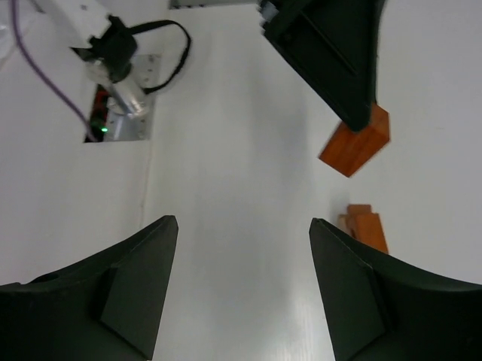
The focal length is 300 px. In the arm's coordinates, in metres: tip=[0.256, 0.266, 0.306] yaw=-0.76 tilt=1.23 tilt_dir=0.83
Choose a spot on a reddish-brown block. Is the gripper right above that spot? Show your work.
Reddish-brown block: pixel (349, 150)
Going straight down, the gripper lands at: (255, 276)
Error right in the picture ≈ 0.072 m
Error up in the picture ≈ 0.061 m
Picture right, in the arm's axes = (cos(yaw), sin(yaw)) = (cos(-0.76), sin(-0.76)) = (0.725, -0.689)
Picture up, in the arm's axes = (-sin(yaw), cos(yaw)) = (0.689, 0.725)
Move = error right × picture right + error up × picture up = 0.072 × (0.725, -0.689) + 0.061 × (0.689, 0.725) = (0.094, -0.005) m
New position = tip + move = (0.256, 0.266) + (0.094, -0.005) = (0.350, 0.261) m
Distance to move = √(0.094² + (-0.005)²) = 0.094 m
Lined up (within 0.02 m)? 0.094 ≥ 0.02, so no
